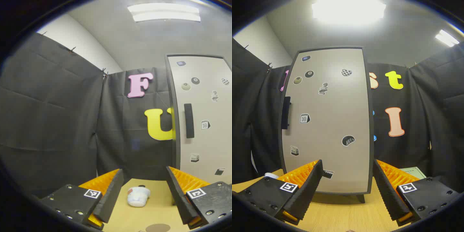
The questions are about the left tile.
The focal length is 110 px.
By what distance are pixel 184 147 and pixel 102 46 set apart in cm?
282.3

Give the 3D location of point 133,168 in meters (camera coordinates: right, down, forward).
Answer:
(0.141, 0.568, 0.866)

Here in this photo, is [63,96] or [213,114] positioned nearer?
[213,114]

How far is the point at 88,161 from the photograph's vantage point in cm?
92.8

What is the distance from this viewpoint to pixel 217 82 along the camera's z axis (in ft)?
0.864

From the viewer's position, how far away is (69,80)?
2.992ft

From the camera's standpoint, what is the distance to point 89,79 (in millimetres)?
1168

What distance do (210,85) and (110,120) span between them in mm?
956

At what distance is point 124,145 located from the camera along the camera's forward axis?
3.121 ft

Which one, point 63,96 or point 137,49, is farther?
point 137,49

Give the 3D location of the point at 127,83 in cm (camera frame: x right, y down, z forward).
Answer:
(12.0, -45.4, 120.2)

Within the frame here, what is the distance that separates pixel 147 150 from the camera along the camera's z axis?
0.838 meters

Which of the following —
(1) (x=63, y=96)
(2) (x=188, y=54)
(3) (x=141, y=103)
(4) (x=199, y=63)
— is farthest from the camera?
(3) (x=141, y=103)

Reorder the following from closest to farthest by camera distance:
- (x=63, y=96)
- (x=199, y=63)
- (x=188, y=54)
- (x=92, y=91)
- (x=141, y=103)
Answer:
(x=199, y=63) < (x=188, y=54) < (x=63, y=96) < (x=141, y=103) < (x=92, y=91)

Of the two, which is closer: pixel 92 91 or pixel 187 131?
pixel 187 131

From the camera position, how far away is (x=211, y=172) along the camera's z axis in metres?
0.211

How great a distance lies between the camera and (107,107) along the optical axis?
116.9cm

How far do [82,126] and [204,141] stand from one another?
0.979 meters

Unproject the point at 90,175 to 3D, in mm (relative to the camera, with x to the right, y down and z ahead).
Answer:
(-310, 670, 873)

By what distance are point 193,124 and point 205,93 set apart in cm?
17.0

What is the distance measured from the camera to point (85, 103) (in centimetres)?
107.4

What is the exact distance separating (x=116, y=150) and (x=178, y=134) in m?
0.731

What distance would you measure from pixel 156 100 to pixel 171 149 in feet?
1.826
